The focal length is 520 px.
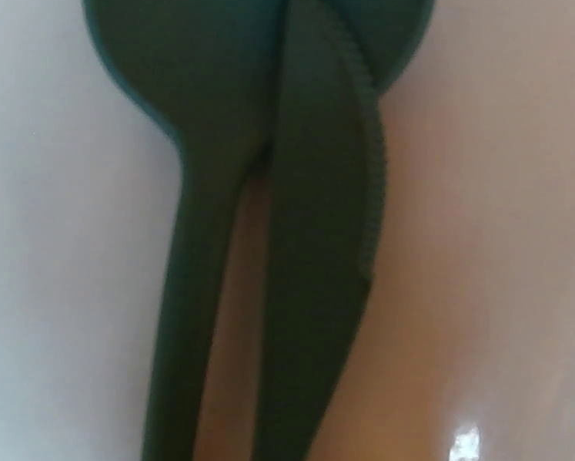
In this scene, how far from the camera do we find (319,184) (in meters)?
0.062

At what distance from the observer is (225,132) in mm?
63

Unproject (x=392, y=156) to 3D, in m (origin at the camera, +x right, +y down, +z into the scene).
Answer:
(0.014, -0.010, 0.067)

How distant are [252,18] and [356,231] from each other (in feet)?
0.097

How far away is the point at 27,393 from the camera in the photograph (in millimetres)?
75

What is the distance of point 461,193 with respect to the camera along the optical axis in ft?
0.221

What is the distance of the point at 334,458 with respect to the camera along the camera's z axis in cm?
7.4

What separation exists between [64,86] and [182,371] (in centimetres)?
4.4

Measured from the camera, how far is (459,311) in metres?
0.070

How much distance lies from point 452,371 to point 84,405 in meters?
0.057

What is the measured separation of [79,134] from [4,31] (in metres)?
0.023

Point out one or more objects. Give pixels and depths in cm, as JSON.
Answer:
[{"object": "spoon", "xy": [189, 7], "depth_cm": 6.0}, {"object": "knife", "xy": [317, 230], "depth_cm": 6.3}]

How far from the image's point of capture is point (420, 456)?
0.073 meters

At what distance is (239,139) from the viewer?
6.3 centimetres

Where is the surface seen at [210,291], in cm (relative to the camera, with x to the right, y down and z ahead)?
(-1.0, 0.8, 6.7)
